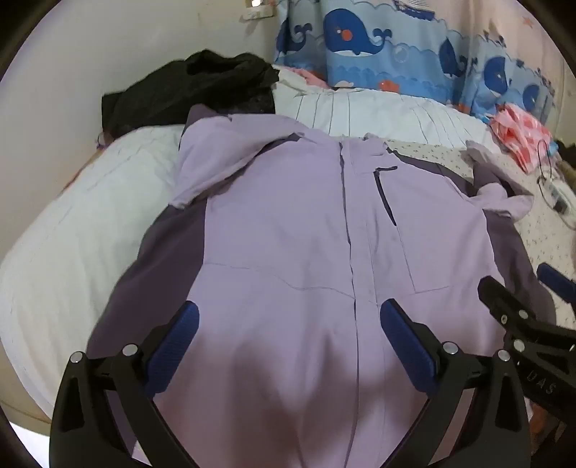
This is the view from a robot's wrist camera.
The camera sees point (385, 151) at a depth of 0.43 m.
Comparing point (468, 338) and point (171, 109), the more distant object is point (171, 109).
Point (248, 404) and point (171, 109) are 0.63 m apart.
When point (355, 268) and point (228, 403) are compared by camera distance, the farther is point (355, 268).
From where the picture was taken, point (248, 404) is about 0.16 m away.
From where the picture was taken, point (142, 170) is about 0.35 m away.
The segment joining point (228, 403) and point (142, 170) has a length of 0.42 m.
